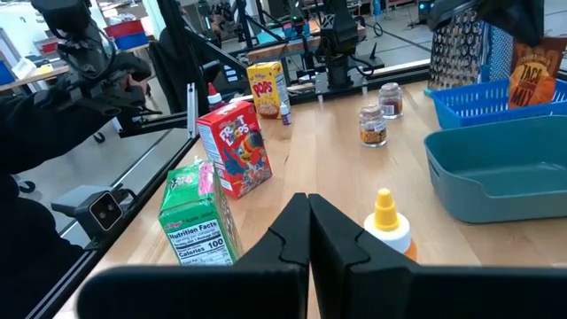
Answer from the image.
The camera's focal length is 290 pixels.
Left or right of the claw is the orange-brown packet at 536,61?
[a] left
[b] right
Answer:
[b]
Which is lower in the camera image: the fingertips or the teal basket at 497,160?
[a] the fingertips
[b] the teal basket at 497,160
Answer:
[a]
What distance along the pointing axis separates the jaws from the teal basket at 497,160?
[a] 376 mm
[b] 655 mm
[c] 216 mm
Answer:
[c]
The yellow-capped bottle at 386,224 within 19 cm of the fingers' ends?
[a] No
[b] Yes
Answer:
[b]
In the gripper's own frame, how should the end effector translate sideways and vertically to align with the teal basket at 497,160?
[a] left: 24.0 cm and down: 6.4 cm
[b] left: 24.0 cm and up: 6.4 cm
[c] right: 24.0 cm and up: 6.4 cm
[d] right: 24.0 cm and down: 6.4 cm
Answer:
[d]
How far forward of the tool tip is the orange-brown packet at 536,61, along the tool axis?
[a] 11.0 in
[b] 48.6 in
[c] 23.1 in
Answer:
[a]
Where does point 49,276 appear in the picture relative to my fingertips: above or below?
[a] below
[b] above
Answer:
[a]
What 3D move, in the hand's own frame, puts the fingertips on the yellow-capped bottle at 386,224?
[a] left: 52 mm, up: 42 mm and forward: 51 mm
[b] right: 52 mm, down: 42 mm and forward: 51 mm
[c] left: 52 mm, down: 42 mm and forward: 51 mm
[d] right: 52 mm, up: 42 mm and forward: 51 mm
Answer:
[b]
